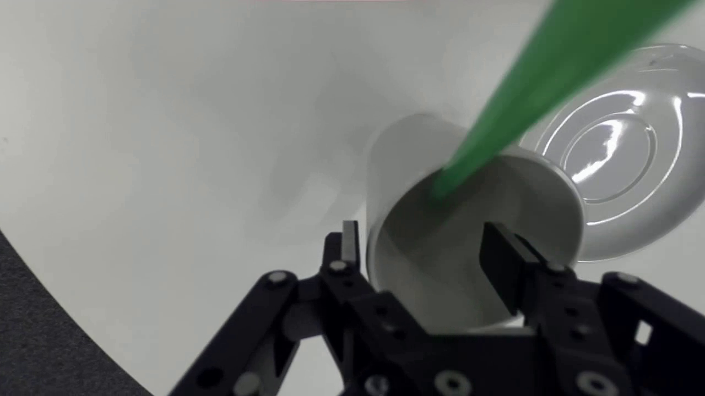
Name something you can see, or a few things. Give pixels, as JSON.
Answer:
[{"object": "green strip", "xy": [511, 104]}, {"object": "mug", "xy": [407, 149]}]

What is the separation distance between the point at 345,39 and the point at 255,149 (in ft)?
0.283

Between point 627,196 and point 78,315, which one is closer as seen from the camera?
point 627,196

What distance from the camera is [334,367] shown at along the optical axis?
13.40 inches

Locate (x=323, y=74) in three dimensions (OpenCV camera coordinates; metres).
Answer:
(-0.018, -0.074, 0.239)

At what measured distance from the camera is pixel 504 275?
146 millimetres

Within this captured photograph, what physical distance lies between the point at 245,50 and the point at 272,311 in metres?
0.175

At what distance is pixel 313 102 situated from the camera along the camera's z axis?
0.246 m

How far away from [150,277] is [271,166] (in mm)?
125

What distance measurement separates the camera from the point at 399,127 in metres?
0.255

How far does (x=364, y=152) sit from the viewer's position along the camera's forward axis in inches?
10.31

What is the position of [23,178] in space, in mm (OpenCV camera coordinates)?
(-205, -13, 252)

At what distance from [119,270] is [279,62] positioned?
18.6cm

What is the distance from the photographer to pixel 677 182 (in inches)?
10.67

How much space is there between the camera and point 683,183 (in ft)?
0.889

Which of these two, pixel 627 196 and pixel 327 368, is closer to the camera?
pixel 627 196

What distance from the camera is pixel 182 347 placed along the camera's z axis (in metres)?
0.320
